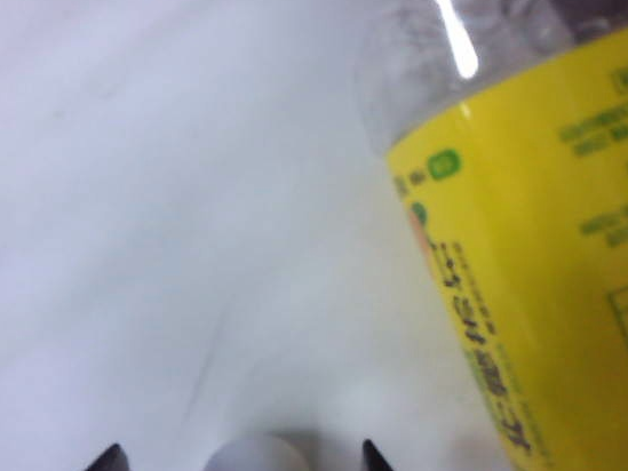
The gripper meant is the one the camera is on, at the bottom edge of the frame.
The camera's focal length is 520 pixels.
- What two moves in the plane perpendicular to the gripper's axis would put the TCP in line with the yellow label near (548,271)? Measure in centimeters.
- Right 4.7 cm, then up 3.6 cm
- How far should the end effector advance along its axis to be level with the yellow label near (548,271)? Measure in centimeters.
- 0.5 cm
